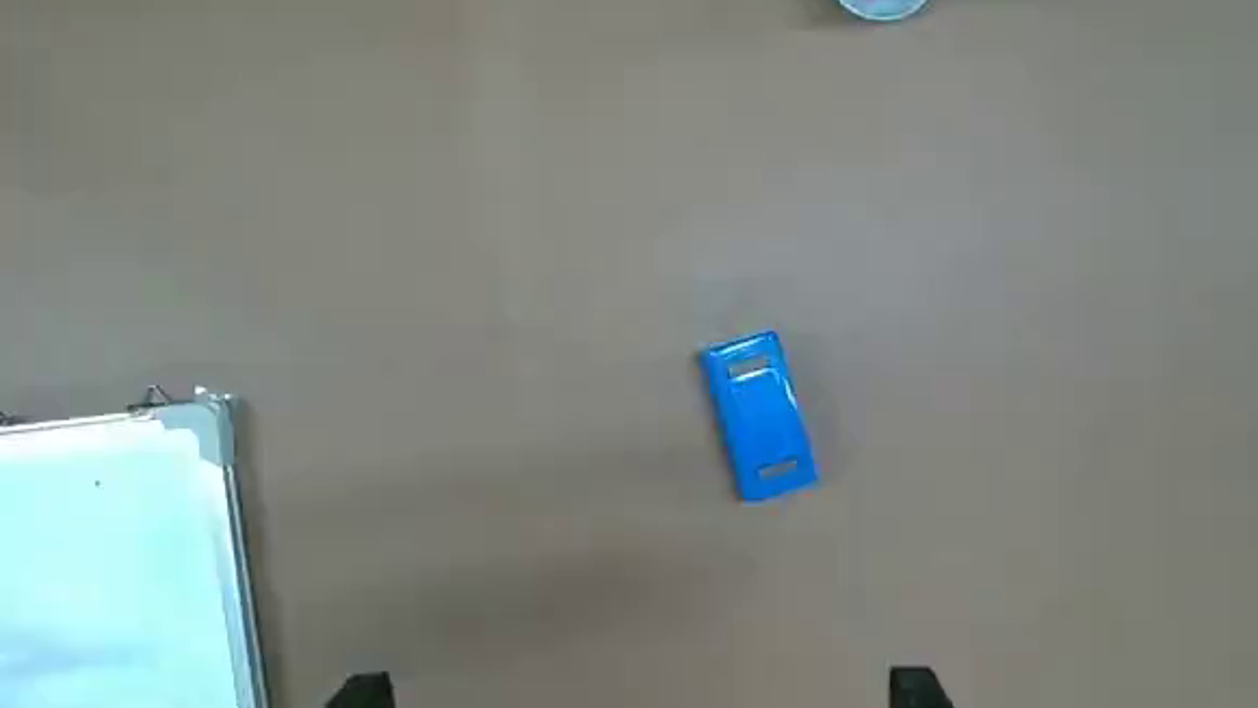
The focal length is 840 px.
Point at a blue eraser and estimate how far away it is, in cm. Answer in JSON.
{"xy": [748, 371], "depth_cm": 56.2}
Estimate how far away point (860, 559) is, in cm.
59.8
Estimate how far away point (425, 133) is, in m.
0.587
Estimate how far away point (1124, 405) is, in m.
0.594
